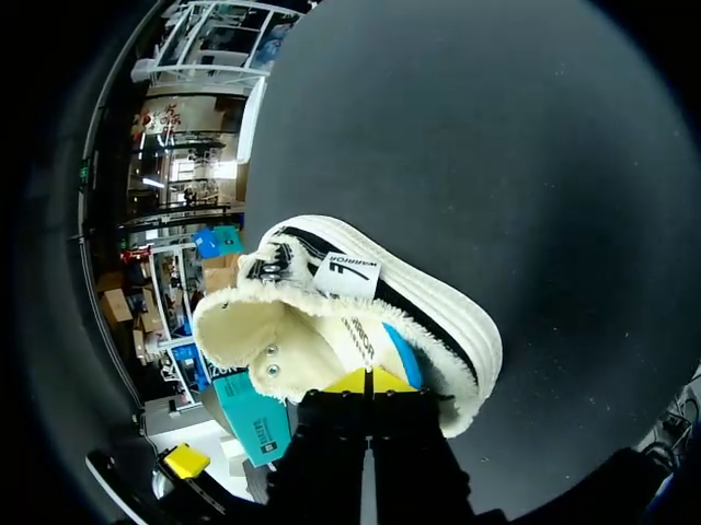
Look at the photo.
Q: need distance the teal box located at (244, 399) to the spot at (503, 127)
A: 21.1 inches.
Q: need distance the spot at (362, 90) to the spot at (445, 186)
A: 5.3 inches.
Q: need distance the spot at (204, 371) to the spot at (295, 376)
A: 133.7 inches.
